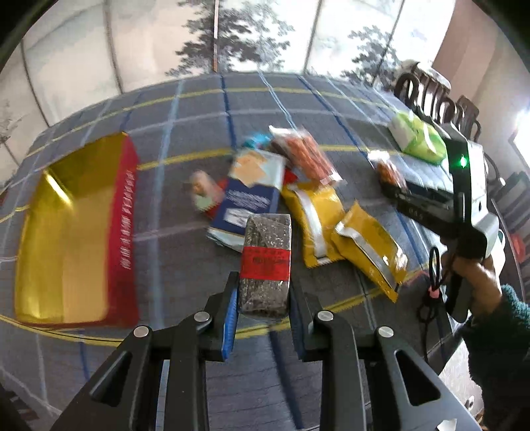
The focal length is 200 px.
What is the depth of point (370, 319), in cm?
17.0
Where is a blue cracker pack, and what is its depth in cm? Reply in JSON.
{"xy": [252, 189], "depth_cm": 19.8}
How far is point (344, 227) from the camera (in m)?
0.191
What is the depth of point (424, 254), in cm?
21.2
